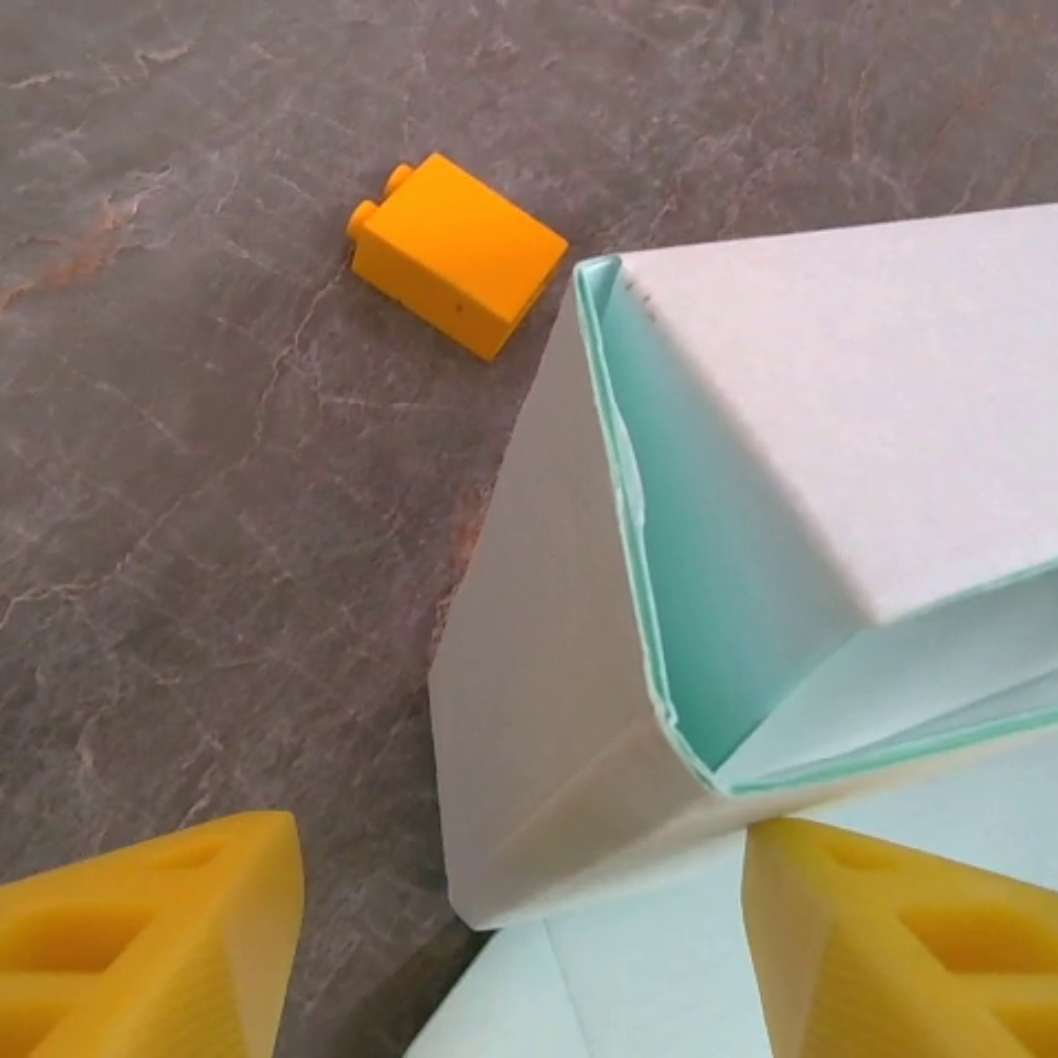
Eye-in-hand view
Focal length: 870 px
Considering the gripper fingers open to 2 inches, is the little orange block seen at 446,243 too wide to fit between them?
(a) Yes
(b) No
b
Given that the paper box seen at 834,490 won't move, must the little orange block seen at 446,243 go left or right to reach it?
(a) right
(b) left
a
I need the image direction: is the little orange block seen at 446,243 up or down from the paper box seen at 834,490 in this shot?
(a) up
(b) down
a
